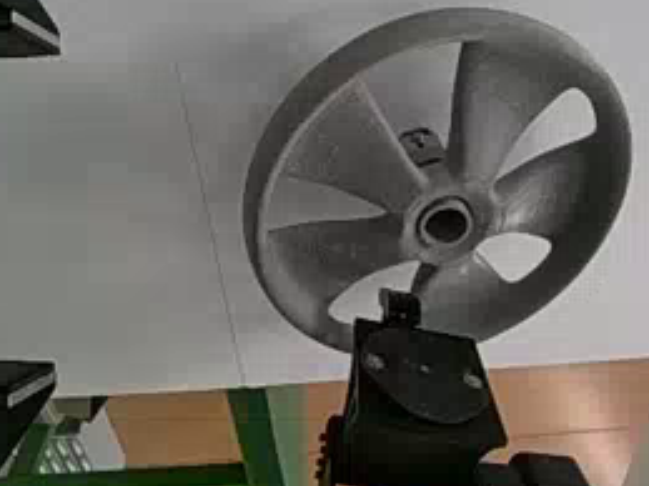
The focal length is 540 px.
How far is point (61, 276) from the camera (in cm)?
55.8
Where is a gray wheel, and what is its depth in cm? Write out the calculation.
Pixel: (447, 201)
Edge pixels: (246, 191), (628, 162)
Size in pixels = √((628 − 246)² + (191 − 162)²) = 383 px
Real size ≈ 27.6 cm
Depth = focal length × real size / size in pixels = 540 × 27.6 / 383 = 38.9 cm
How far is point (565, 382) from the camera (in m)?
1.27
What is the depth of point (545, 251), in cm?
54.2
